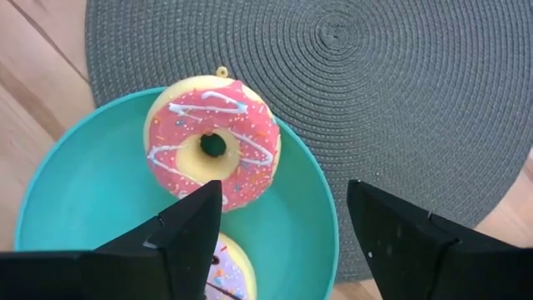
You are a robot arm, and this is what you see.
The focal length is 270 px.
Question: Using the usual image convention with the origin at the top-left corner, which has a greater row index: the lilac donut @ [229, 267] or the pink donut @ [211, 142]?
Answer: the lilac donut

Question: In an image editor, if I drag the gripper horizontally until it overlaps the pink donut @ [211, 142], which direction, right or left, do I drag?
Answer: left

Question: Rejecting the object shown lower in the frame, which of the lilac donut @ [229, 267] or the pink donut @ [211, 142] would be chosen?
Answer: the pink donut

